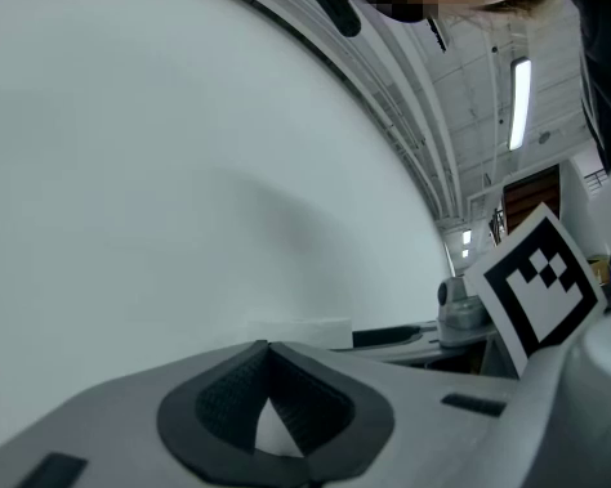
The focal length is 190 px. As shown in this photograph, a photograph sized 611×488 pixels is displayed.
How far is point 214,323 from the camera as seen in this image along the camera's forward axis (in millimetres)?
184

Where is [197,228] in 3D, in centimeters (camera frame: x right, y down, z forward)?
(-12.1, -1.9, 19.8)

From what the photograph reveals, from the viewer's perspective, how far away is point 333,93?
0.848m

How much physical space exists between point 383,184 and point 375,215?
0.321 meters

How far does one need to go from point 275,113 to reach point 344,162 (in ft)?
0.924

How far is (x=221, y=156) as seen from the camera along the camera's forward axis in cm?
25.0

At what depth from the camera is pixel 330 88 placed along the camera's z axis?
33.74 inches

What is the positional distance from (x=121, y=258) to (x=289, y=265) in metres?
0.218

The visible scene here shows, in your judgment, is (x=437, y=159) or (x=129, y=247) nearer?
(x=129, y=247)

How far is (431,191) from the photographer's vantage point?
2.384 m

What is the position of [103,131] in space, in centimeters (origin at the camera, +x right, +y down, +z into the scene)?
(-22.0, -13.4, 13.0)

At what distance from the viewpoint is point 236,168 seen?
265 millimetres

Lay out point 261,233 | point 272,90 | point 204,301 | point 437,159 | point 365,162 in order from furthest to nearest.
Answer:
point 437,159 > point 365,162 > point 272,90 > point 261,233 > point 204,301

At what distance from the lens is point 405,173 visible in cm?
173.9

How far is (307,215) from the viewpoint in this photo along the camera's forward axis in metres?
0.364

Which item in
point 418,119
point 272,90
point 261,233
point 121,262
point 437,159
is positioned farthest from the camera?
point 437,159

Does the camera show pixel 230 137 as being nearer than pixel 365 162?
Yes

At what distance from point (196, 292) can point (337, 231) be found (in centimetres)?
32.3

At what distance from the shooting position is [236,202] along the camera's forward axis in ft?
0.818

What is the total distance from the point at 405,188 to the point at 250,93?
54.90 inches

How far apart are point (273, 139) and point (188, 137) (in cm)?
18.0

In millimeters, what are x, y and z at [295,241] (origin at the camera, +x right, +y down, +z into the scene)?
(-16, -4, 320)

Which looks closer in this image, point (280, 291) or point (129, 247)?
point (129, 247)
